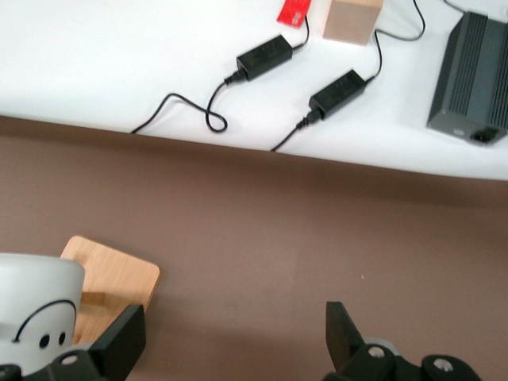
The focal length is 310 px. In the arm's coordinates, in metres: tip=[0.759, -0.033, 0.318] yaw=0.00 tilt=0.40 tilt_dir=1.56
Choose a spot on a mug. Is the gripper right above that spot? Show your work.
Mug: at (41, 286)
Where the gripper would land: (250, 298)
Offset right in the image ≈ -0.145 m
Offset up in the image ≈ 0.015 m
Image right, in the arm's axes = (cos(yaw), sin(yaw)) = (cos(0.00), sin(0.00)) = (1.000, 0.000)
Image up, in the arm's axes = (-sin(yaw), cos(yaw)) = (0.000, 1.000)
Move = offset right × image right + offset up × image up = -0.145 × (1.000, 0.000) + 0.015 × (0.000, 1.000) = (-0.145, 0.015) m
New position = tip + move = (0.759, -0.033) + (-0.145, 0.015) = (0.614, -0.018) m
Distance to move = √((-0.145)² + 0.015²) = 0.146 m
Lined up (within 0.02 m)? 0.146 ≥ 0.02, so no
